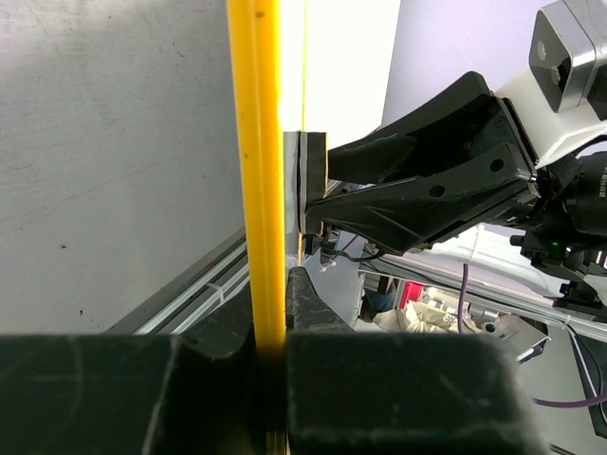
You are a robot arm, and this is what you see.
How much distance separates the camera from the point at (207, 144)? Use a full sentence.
The range from the camera to the point at (207, 144) is 276 millimeters.
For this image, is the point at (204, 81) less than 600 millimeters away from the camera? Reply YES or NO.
YES
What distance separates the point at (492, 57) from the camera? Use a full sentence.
In camera coordinates, the point at (492, 57) has a depth of 650 millimeters.
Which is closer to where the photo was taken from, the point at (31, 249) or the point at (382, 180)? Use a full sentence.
From the camera's viewpoint, the closer of the point at (31, 249) and the point at (382, 180) is the point at (31, 249).
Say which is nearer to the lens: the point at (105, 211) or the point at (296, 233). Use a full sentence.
When the point at (105, 211) and the point at (296, 233) are compared by distance to the camera, the closer is the point at (105, 211).
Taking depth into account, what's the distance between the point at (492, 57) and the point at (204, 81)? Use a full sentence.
The 3D distance between the point at (492, 57) and the point at (204, 81) comes to 604 millimeters.
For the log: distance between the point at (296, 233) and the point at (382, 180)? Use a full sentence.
From the point at (296, 233) to the point at (382, 180) it is 78 millimeters.
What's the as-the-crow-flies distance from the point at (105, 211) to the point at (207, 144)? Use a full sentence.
The distance from the point at (105, 211) to the point at (207, 144) is 95 millimeters.
